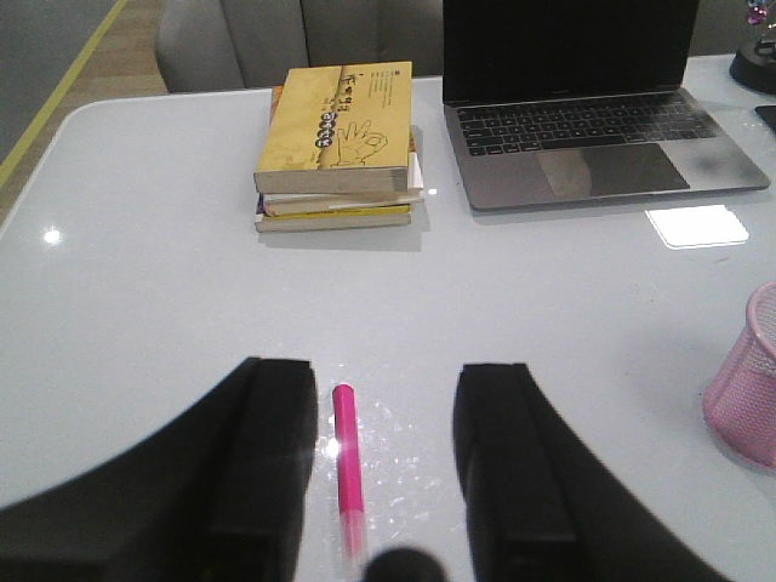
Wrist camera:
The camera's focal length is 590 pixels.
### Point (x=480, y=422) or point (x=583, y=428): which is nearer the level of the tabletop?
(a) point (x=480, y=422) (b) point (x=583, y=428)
b

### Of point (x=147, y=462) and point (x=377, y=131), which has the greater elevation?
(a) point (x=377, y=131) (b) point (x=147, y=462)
b

